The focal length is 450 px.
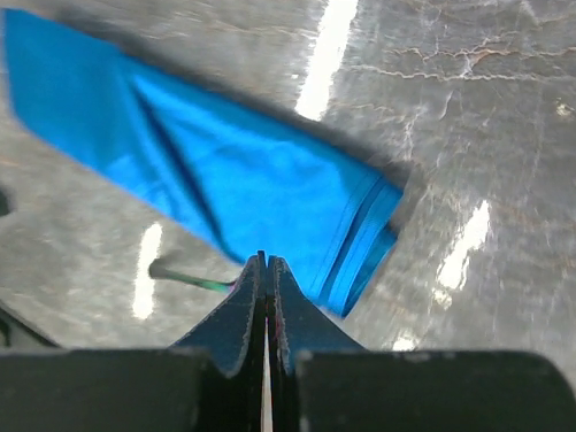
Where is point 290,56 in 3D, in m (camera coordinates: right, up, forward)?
(0.001, 0.078, 0.218)

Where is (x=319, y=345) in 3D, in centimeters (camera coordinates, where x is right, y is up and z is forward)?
(0.5, -2.3, 8.1)

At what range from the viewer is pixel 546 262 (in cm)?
20.7

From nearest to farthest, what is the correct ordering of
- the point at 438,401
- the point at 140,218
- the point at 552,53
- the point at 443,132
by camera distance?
the point at 438,401 → the point at 552,53 → the point at 443,132 → the point at 140,218

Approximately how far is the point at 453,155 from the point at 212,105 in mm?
123

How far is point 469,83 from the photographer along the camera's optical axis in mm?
190

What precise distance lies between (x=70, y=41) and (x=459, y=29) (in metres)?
0.205

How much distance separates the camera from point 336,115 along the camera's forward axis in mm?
221

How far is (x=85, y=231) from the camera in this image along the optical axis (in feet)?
1.142

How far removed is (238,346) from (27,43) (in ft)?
0.843

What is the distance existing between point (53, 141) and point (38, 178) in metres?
0.076

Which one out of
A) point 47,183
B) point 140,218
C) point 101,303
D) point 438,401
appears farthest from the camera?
point 101,303

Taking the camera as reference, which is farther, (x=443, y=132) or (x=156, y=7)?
(x=156, y=7)

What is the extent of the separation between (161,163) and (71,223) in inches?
5.56

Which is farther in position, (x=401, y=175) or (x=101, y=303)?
(x=101, y=303)

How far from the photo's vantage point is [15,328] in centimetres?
47.1

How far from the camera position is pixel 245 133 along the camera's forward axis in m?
0.230

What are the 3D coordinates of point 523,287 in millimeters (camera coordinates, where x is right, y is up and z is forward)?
(112, -34, 217)

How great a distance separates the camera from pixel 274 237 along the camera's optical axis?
248 mm

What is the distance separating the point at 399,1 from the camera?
0.188m

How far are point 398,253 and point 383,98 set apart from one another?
0.081 m

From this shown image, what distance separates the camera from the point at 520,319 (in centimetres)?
22.4
